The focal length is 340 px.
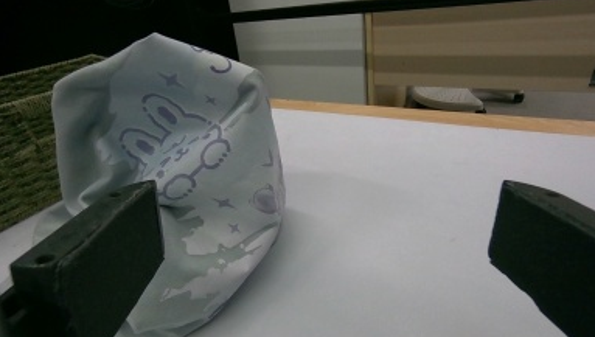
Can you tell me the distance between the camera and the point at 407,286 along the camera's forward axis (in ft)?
0.76

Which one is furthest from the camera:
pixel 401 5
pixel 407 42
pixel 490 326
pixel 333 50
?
pixel 333 50

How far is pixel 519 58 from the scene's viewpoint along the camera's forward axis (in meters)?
1.22

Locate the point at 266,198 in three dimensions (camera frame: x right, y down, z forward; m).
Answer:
(-0.021, 0.020, 0.229)

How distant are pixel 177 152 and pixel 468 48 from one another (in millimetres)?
1389

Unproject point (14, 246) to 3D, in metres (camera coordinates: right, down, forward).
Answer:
(-0.285, 0.078, 0.335)

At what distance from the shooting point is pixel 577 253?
0.206 feet

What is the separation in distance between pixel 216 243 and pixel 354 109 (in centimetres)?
41.6

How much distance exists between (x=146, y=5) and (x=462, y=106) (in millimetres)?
1628

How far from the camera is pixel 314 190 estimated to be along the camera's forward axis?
0.35 m

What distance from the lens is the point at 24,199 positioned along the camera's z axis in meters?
0.37

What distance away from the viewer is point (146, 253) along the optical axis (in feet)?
0.28

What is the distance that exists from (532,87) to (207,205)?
1.41 m

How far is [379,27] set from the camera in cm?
144.1

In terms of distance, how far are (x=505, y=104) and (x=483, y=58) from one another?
65.4cm

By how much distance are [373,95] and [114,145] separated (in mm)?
1518

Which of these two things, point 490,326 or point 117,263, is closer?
point 117,263

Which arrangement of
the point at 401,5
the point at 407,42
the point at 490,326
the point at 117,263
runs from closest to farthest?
the point at 117,263 → the point at 490,326 → the point at 401,5 → the point at 407,42

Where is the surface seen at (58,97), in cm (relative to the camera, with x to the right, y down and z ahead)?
(-14.7, -4.4, 20.5)

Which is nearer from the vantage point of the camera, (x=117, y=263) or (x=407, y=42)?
(x=117, y=263)

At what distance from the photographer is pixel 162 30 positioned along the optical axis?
5.139 ft

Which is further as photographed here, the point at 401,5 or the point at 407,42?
the point at 407,42

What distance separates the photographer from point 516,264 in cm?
7.9
